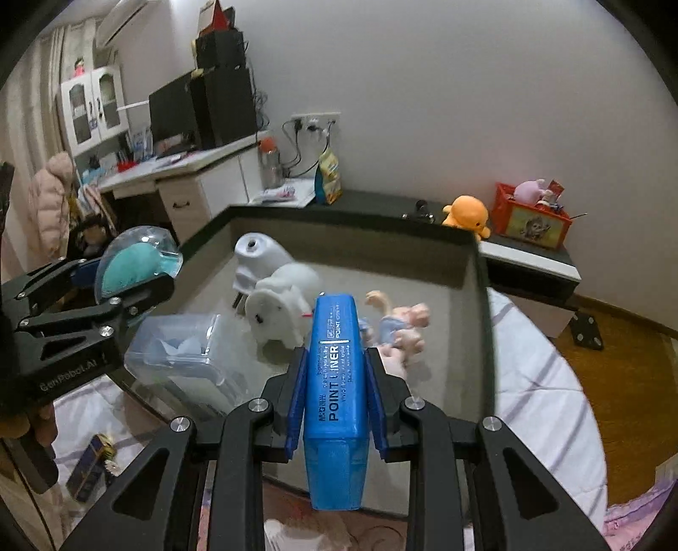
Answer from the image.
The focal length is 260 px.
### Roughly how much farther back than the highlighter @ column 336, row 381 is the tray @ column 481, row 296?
2.8 inches

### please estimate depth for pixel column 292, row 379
3.5 inches

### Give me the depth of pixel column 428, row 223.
9.1 inches

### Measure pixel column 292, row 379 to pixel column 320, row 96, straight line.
49.2 inches

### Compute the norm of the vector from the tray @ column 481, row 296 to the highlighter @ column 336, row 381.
5.2 inches

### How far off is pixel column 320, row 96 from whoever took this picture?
37.1 inches

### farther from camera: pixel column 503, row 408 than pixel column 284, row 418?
yes

